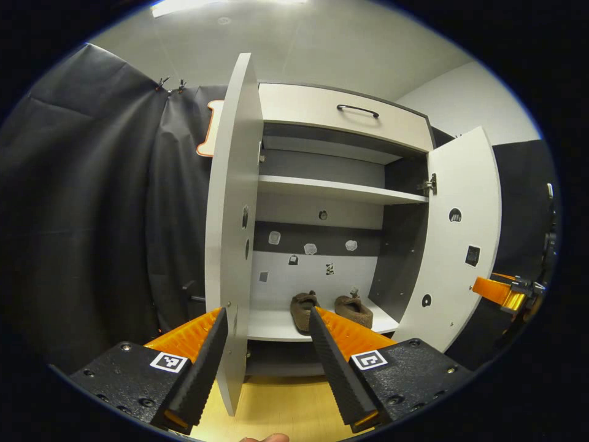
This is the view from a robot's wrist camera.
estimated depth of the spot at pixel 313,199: 29.8 inches
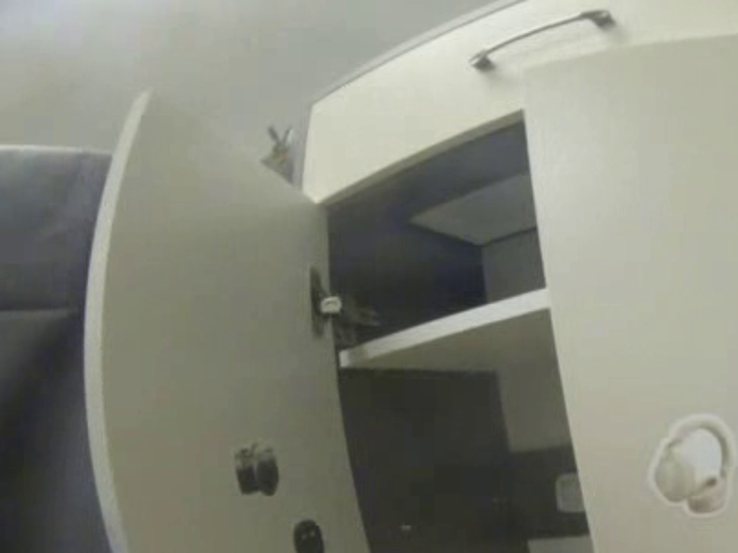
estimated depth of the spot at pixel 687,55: 13.7 inches
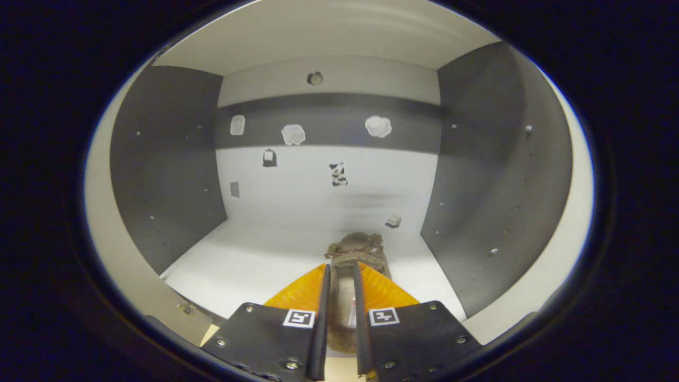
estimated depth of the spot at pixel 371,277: 4.8 inches
